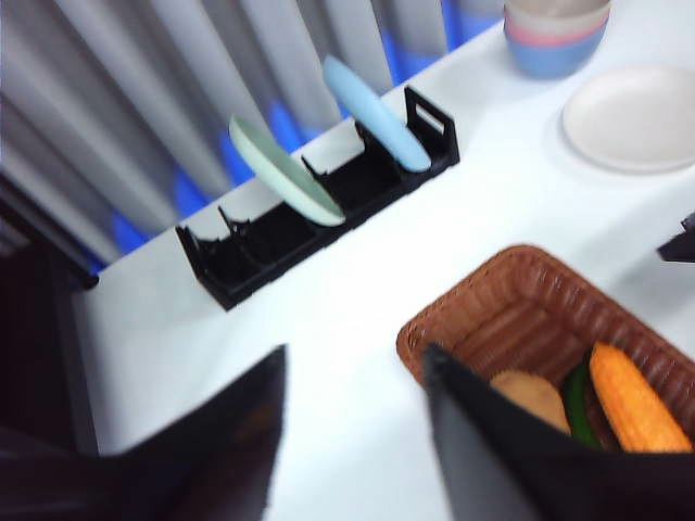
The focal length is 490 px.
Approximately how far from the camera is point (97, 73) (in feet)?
2.22

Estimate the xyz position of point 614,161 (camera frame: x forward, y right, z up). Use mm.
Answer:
(646, 336, 130)

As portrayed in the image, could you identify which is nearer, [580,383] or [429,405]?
[429,405]

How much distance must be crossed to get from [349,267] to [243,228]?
6.80 inches

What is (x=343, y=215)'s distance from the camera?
27.07 inches

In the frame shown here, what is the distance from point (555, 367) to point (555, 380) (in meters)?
0.01

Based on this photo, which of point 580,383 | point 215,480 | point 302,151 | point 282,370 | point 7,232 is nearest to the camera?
point 215,480

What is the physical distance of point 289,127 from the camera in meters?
0.86

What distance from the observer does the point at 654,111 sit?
2.256ft

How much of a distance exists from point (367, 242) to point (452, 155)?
0.18 meters

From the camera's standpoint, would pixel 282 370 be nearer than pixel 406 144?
Yes

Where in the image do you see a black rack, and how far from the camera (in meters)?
(295, 241), 0.709 meters

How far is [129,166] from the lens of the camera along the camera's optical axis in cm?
73.9

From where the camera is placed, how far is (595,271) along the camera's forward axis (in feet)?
1.89

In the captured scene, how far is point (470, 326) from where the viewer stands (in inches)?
21.94

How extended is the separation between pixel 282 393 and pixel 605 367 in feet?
1.37

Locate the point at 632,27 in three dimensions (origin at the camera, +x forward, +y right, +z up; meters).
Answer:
(0.809, 0.453, 0.383)

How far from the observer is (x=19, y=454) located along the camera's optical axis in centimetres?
40.9
